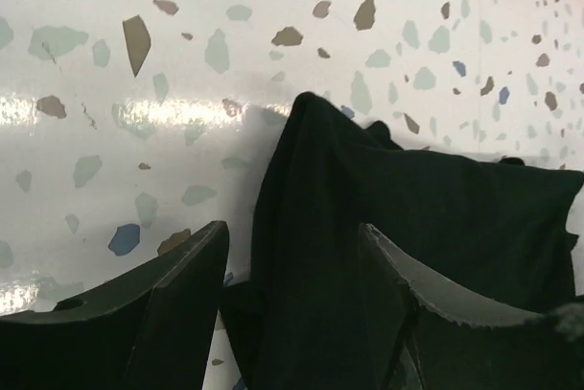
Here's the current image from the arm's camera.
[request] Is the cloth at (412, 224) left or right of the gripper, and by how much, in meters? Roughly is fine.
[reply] right: 0.07 meters
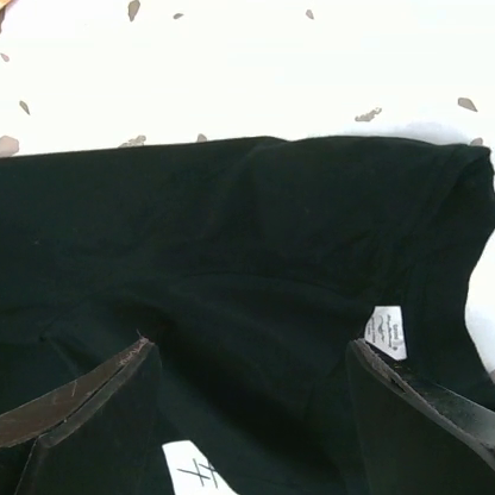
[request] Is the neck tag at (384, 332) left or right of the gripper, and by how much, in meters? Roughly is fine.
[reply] right: 0.07 meters
